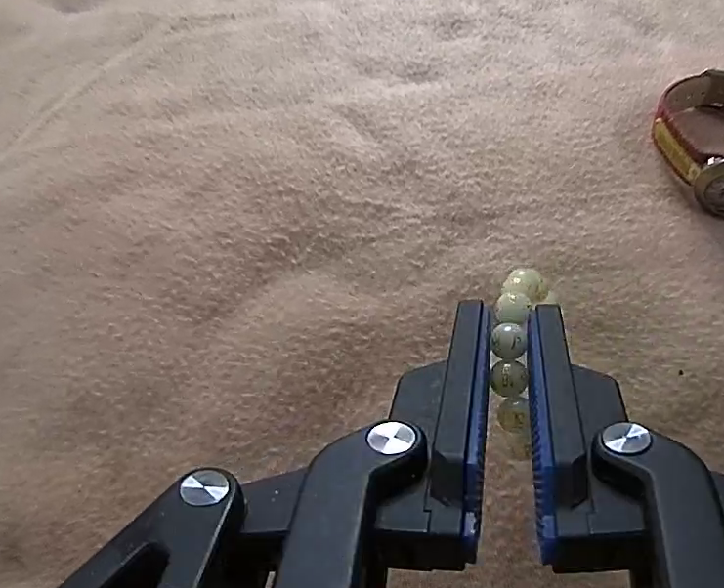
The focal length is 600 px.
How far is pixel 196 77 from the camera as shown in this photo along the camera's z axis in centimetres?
24.2

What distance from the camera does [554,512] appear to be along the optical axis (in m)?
0.07

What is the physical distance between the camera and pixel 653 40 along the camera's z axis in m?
0.22

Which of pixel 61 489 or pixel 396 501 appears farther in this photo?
pixel 61 489

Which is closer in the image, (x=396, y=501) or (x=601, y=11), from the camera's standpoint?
(x=396, y=501)

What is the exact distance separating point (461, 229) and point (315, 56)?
0.10m

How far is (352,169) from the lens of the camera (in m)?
0.21

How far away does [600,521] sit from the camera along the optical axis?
7.1 cm

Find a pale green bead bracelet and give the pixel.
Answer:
[514, 334]

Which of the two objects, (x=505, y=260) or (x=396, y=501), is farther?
(x=505, y=260)

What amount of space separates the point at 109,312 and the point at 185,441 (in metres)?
0.05

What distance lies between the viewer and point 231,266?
200 millimetres

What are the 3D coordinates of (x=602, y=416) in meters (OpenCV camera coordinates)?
(0.036, 0.020, 0.087)

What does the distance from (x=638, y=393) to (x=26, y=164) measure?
0.830ft

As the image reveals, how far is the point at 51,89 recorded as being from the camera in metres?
0.25

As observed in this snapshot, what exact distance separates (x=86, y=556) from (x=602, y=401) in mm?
162

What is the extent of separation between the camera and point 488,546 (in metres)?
0.15

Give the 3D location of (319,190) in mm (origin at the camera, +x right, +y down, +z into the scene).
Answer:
(-15, -35, 209)
